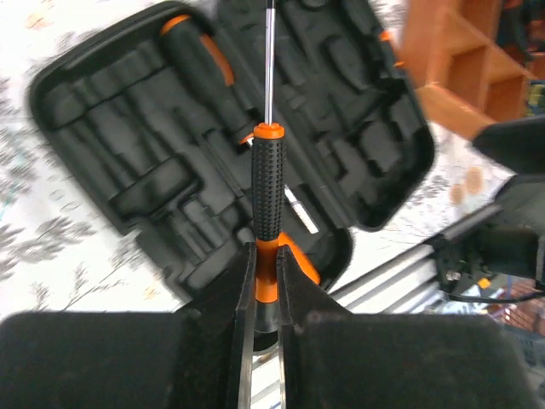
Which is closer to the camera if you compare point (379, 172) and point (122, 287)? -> Point (122, 287)
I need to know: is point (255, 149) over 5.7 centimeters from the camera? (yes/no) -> Yes
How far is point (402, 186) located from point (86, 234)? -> 29.6 centimeters
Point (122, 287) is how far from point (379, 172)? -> 25.4 centimeters
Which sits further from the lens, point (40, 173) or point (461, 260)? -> Point (461, 260)
